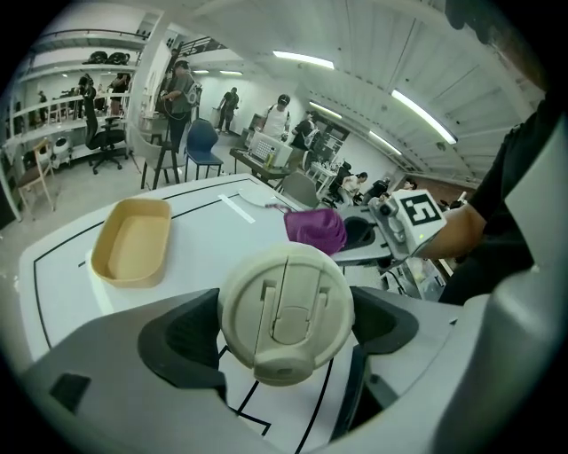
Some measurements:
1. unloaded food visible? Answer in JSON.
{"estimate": false}
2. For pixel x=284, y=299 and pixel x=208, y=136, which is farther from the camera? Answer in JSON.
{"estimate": "pixel x=208, y=136"}
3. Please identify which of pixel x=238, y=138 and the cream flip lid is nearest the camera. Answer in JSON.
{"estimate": "cream flip lid"}
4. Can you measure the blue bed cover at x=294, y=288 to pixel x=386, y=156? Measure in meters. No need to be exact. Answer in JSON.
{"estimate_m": null}
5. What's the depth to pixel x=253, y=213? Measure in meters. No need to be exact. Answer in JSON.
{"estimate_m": 0.42}
